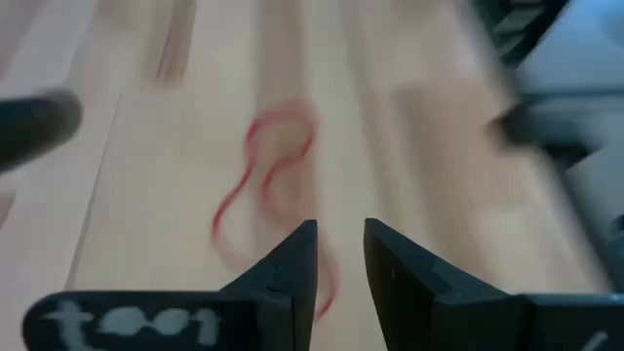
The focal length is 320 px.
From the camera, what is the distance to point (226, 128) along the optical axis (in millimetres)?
212

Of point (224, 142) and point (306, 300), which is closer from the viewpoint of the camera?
point (306, 300)

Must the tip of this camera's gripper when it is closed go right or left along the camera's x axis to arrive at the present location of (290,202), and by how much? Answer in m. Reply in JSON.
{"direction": "left", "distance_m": 0.024}

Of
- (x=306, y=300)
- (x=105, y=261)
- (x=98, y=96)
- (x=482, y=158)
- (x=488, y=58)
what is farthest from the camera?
(x=488, y=58)

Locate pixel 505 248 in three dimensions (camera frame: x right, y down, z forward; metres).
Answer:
(0.105, 0.038, 0.172)

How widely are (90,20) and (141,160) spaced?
166 mm

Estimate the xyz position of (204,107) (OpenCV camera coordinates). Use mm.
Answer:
(-77, -50, 221)

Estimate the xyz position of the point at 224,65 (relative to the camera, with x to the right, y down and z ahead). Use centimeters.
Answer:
(-6.9, -8.7, 24.2)

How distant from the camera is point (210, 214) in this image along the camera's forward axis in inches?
7.10

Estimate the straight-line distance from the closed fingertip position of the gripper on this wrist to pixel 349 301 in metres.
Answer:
0.065

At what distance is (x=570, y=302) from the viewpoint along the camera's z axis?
0.036 meters

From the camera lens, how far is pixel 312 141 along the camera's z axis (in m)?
0.207

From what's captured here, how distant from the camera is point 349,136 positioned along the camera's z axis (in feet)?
0.688

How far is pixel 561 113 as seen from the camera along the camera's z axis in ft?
0.716

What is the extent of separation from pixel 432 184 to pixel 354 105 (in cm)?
7.7

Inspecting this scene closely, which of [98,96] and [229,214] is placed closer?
[229,214]

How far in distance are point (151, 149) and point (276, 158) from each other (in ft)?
0.267

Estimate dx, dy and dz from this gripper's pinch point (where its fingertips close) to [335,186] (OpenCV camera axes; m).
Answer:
(0.003, -0.014, 0.081)

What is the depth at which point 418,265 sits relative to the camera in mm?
71

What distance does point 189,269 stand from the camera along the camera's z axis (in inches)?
6.49

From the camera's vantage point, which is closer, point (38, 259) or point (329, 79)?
point (38, 259)

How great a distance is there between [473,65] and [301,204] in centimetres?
17.9

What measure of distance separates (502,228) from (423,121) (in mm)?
84

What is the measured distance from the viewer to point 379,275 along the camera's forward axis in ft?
0.281

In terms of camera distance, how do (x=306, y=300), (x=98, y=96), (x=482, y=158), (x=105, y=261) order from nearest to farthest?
(x=306, y=300), (x=105, y=261), (x=482, y=158), (x=98, y=96)

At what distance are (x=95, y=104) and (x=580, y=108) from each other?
0.343 metres

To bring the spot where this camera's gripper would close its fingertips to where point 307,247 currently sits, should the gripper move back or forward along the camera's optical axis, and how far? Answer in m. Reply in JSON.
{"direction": "back", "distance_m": 0.028}
